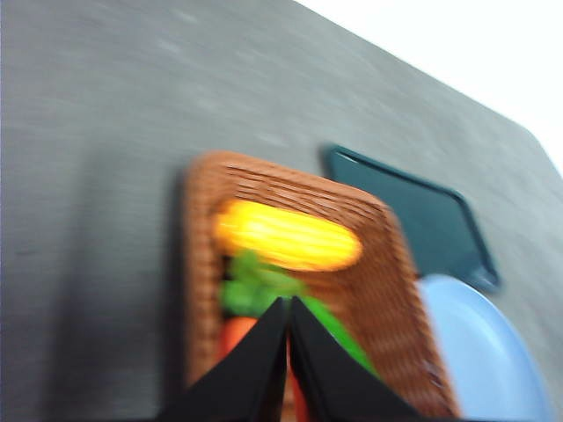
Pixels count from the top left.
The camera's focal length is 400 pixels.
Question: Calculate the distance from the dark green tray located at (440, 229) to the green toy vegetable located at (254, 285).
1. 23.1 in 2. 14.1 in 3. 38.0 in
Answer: 2. 14.1 in

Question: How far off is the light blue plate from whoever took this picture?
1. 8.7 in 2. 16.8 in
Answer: 2. 16.8 in

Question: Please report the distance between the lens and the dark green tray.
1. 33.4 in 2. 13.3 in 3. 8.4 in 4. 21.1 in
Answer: 4. 21.1 in

